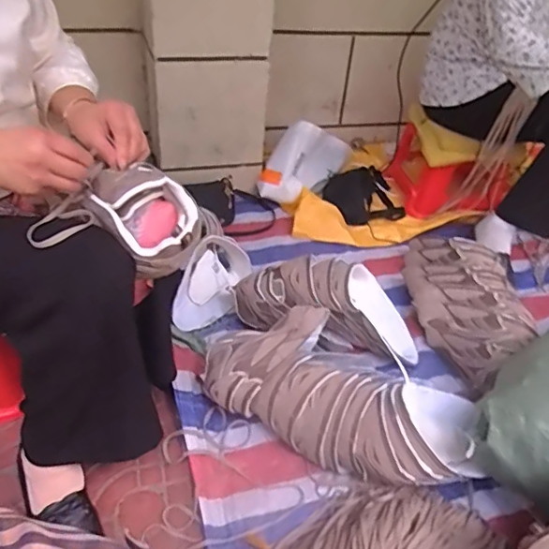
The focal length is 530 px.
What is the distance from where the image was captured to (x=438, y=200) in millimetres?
1614

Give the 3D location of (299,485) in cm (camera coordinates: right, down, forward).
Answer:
(4.4, 37.3, 93.9)

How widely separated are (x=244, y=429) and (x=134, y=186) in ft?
1.818

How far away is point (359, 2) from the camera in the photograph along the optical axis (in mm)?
1747

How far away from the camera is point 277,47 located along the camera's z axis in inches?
64.15

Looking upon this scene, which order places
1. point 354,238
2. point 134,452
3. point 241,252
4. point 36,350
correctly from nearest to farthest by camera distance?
point 36,350 < point 134,452 < point 241,252 < point 354,238

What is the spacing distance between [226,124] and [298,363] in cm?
81.0

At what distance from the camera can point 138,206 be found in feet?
2.323

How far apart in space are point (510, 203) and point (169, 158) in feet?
3.110

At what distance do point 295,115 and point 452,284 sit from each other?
0.929 m

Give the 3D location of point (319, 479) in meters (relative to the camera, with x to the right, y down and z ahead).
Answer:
(0.081, 0.366, 0.952)

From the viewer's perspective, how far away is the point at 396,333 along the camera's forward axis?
3.976 feet

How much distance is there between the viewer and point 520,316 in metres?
1.088

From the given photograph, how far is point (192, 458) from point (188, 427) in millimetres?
54

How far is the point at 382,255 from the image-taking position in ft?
4.873

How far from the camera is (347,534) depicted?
80.5 centimetres

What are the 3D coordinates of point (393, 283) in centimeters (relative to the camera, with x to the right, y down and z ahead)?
(31.5, 2.3, 140.5)

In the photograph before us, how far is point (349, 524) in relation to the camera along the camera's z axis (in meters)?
0.826

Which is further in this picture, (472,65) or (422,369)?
(472,65)

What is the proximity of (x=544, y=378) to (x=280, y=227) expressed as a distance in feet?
2.844

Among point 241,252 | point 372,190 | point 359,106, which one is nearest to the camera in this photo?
point 241,252

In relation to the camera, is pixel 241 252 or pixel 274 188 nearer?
pixel 241 252

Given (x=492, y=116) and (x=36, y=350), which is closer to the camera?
(x=36, y=350)
